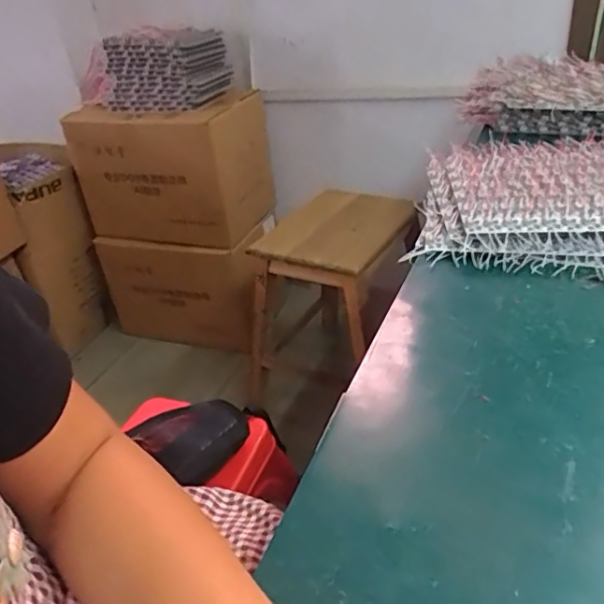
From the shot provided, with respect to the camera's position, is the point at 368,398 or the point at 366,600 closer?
the point at 366,600

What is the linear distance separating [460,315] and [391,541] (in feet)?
0.880

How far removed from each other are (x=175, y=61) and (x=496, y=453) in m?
1.233

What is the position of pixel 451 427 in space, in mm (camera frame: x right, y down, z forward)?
(120, 101, 447)

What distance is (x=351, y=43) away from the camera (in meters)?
1.458

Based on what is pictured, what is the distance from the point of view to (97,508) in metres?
0.311

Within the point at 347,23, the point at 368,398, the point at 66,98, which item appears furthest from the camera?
the point at 66,98

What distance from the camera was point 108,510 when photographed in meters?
0.310

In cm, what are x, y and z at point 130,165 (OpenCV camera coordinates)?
(-45.2, -35.8, 146.8)

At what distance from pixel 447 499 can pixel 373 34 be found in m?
1.330

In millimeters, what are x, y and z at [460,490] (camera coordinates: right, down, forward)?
(112, 133, 394)

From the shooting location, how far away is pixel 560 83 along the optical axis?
1015 mm

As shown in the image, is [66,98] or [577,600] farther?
[66,98]

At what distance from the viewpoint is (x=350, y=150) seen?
5.901 ft

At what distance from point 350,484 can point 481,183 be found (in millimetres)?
488

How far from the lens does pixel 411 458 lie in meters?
0.423

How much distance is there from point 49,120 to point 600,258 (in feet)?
4.985

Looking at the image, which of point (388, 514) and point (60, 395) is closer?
point (60, 395)

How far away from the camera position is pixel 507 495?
0.389 meters

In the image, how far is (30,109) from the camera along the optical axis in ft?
5.236

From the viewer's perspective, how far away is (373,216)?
136.4 centimetres

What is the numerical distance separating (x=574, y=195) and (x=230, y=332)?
3.523 ft

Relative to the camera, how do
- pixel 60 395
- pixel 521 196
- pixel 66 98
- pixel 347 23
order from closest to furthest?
pixel 60 395 → pixel 521 196 → pixel 347 23 → pixel 66 98
